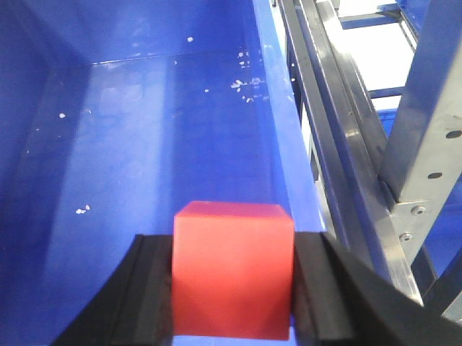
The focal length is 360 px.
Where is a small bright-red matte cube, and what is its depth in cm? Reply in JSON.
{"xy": [232, 277], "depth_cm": 9.8}
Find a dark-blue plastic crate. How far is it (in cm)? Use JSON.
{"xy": [144, 129], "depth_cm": 48.1}
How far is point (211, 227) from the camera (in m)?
0.097
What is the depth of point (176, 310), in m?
0.100
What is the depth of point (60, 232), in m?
0.400
